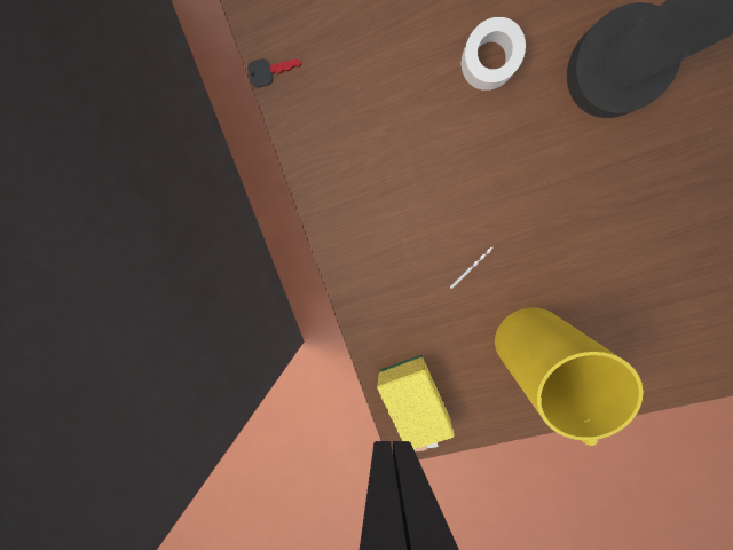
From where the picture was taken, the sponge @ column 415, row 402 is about 348 mm away.
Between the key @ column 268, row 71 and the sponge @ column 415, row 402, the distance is 395 mm.
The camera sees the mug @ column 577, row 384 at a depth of 313 mm.
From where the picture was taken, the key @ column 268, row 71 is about 325 mm away.
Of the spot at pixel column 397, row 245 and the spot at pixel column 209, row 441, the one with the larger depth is the spot at pixel column 209, row 441.
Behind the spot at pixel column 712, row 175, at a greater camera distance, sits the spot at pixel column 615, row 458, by 761 mm.
